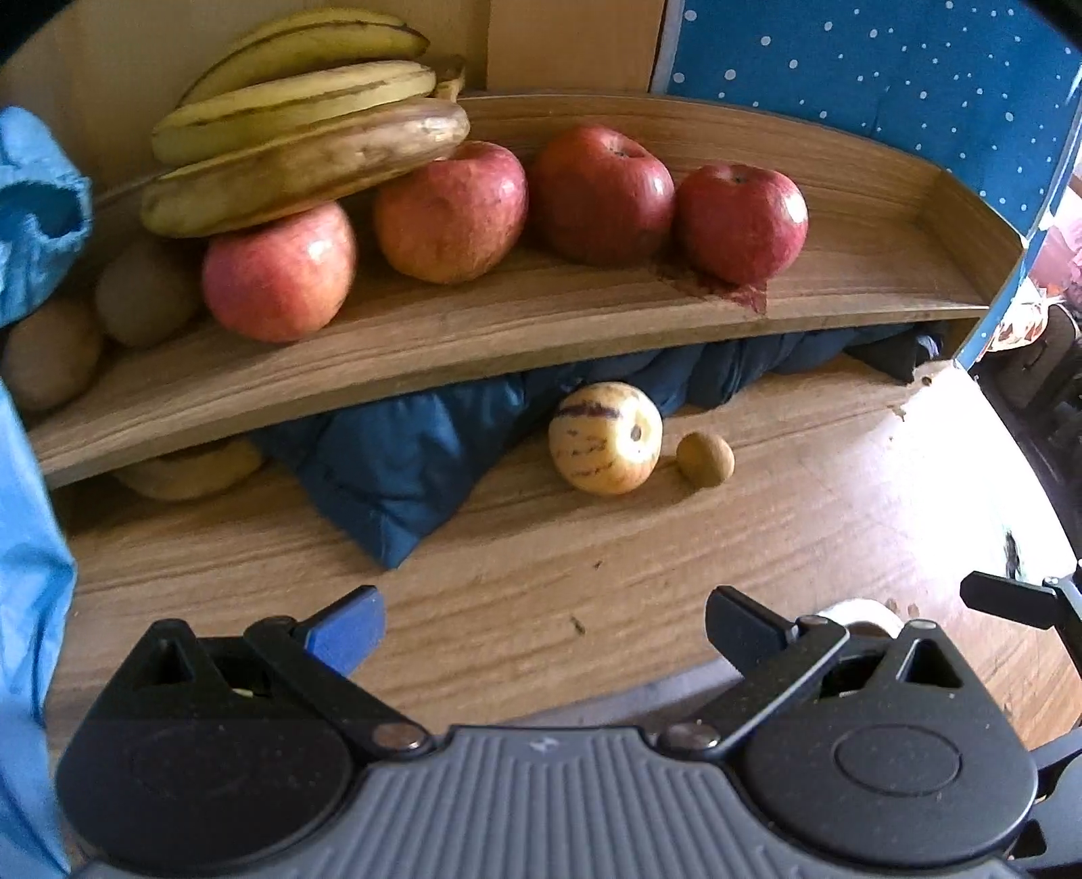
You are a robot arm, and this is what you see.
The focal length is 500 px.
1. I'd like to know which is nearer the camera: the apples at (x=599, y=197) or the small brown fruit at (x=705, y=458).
The apples.
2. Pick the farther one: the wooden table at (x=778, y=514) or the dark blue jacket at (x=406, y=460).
The wooden table.
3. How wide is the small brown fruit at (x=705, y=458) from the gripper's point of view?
27 mm.
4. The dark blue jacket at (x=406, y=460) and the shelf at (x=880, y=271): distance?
309 mm.
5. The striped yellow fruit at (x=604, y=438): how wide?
51 mm.
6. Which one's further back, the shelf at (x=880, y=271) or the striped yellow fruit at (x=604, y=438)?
The shelf.
